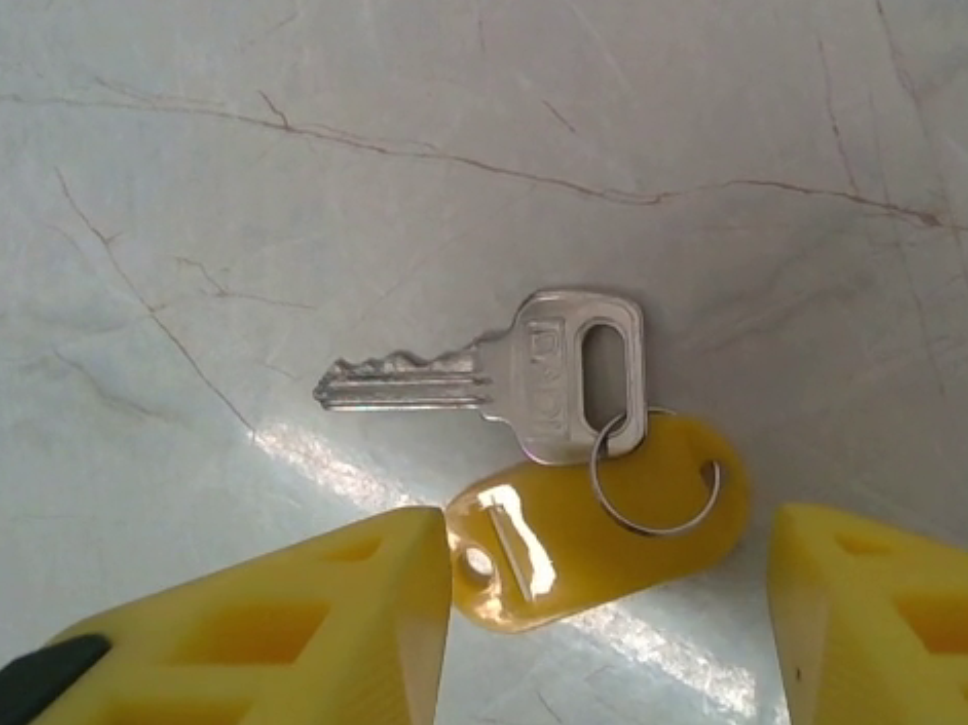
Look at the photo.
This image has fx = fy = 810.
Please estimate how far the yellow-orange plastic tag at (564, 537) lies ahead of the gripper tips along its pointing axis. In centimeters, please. approximately 1.6 cm
